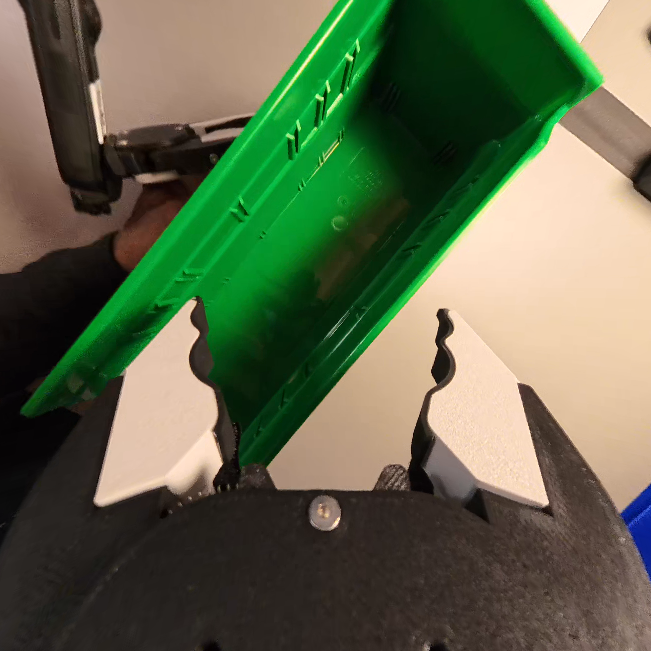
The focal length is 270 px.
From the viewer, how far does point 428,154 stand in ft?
0.71

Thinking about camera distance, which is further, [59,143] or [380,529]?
[59,143]

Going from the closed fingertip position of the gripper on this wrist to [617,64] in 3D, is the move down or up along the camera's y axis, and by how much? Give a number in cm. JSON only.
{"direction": "up", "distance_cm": 24.3}

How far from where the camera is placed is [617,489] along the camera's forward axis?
0.38 metres

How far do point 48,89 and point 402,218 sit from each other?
25.0cm

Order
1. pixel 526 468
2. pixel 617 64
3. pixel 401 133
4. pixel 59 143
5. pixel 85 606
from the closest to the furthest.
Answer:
pixel 85 606 < pixel 526 468 < pixel 59 143 < pixel 401 133 < pixel 617 64

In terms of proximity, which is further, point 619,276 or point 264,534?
point 619,276

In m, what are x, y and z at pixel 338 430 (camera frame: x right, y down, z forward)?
(0.016, 0.136, 0.354)

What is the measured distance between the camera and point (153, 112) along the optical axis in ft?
0.89

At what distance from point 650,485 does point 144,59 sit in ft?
2.60

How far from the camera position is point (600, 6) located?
255mm

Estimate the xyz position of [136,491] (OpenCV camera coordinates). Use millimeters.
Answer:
(-39, 34, 56)

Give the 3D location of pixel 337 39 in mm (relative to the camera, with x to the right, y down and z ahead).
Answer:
(6, -131, 125)

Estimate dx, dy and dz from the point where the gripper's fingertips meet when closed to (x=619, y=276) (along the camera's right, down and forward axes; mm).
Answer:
(341, -42, 162)

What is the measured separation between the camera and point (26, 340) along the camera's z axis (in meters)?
0.23

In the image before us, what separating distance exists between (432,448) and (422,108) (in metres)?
0.22

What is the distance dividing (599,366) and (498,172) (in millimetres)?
347

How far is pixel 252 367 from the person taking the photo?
240 mm

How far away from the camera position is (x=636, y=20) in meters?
0.26

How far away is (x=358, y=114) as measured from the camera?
0.818 feet

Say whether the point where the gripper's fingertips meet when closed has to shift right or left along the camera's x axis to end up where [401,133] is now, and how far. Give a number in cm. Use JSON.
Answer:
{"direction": "right", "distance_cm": 6.1}

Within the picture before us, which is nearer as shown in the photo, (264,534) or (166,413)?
(264,534)

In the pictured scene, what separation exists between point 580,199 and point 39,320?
534 millimetres

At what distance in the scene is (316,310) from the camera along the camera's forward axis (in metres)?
0.23

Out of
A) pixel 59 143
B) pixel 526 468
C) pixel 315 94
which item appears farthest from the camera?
pixel 59 143

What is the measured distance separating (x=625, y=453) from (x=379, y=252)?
1.440 feet

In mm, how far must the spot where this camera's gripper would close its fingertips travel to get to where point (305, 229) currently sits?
95
